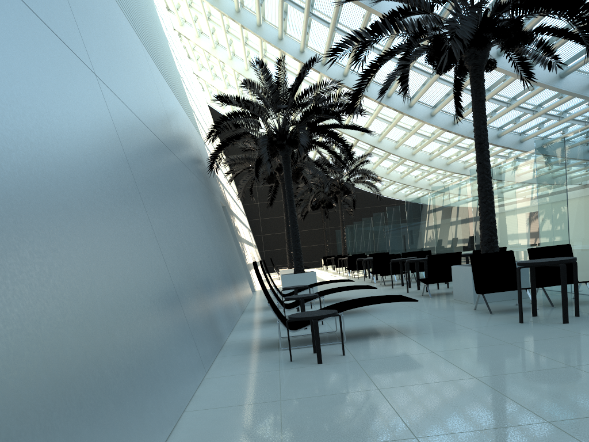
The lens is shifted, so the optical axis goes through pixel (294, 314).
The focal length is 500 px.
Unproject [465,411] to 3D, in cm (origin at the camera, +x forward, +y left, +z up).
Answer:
(341, -116, -66)

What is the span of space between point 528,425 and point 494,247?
6.64m

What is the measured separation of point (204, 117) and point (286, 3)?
397 inches

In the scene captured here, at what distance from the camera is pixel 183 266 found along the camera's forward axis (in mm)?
6300

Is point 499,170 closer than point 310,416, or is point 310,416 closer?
point 310,416

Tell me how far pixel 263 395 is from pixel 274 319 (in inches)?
207

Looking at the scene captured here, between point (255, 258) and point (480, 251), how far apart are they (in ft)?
61.9

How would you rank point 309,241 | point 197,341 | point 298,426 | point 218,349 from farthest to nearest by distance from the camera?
1. point 309,241
2. point 218,349
3. point 197,341
4. point 298,426

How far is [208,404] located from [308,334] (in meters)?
3.17

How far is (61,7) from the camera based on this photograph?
184 inches

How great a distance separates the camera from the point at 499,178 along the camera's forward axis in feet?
35.9

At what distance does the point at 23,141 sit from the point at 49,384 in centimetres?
148

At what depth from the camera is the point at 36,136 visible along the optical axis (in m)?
3.03

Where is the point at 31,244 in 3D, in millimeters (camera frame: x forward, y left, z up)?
(2506, 1312, 350)

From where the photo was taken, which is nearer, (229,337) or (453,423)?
(453,423)

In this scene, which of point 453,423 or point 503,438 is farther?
point 453,423

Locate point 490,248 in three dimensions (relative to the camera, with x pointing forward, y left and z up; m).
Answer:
(9.04, -3.53, 1.19)

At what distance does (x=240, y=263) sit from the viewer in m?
15.8

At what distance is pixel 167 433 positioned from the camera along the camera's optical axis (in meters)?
3.55

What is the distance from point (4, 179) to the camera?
2451mm

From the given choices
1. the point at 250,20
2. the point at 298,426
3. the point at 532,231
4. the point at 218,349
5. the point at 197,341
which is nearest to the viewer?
the point at 298,426

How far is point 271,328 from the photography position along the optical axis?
8409 mm

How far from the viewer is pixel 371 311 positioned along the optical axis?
9.30 metres
